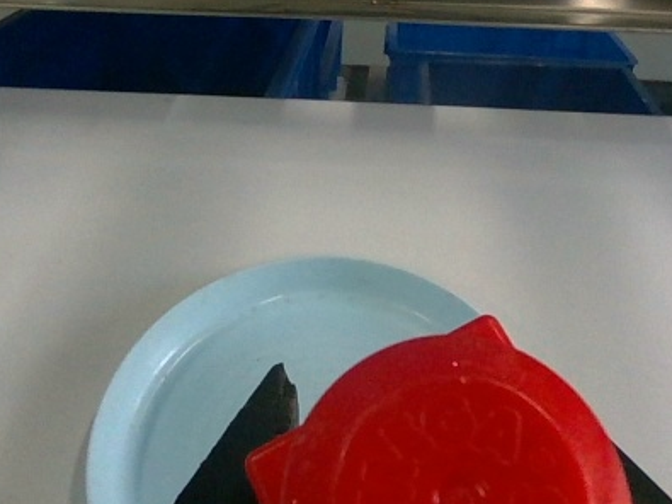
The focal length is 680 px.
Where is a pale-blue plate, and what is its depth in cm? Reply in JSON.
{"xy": [177, 383], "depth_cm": 29.9}
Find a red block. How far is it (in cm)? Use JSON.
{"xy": [449, 496], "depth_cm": 6.2}
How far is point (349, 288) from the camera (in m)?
0.337
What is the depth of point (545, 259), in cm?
37.5
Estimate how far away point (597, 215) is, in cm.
40.4
